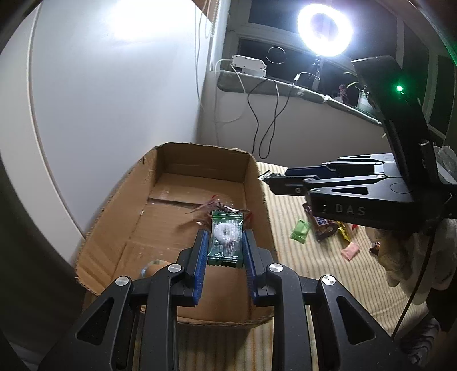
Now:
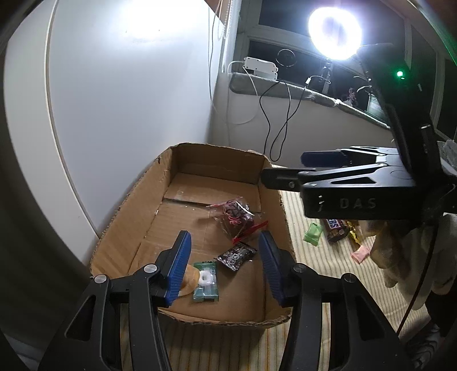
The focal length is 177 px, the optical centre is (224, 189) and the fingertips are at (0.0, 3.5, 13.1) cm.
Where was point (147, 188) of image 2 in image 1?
[131, 189]
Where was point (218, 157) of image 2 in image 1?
[204, 156]
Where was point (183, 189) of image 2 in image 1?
[168, 188]
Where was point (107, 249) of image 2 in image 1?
[92, 250]
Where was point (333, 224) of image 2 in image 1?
[320, 221]
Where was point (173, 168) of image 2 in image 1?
[158, 168]
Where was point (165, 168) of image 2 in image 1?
[150, 168]
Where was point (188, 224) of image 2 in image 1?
[173, 223]
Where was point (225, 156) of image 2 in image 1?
[211, 155]
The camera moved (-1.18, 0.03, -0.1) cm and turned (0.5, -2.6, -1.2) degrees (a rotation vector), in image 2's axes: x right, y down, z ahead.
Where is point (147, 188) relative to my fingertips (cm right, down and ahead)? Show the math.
Same point in image 1: (131, 189)
Lens distortion: too large to triangulate
Depth by eye ≈ 21.5 cm
Right of the camera ≈ -10.1 cm
Down from the camera ≈ -0.2 cm
From the fingertips = (right, down, depth) - fingertips = (-10.1, -0.2, 21.5) - (0.0, 3.5, 13.1) = (-10.1, -3.7, 8.4) cm
Is that point where the fingertips would close? no
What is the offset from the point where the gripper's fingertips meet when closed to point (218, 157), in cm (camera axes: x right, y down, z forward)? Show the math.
Same point in image 1: (204, 156)
Lens distortion: small
Without the rotation = (204, 156) rotated by (-0.5, 2.6, 1.2) degrees = (213, 157)
Shift in x = 213 - 218 = -5 px, too small to triangulate
Depth by eye ≈ 30.4 cm
Right of the camera ≈ -1.1 cm
Down from the camera ≈ -5.7 cm
From the fingertips = (right, down, depth) - fingertips = (-1.1, -5.7, 30.4) - (0.0, 3.5, 13.1) = (-1.1, -9.2, 17.3) cm
Is that point where the fingertips would close? no
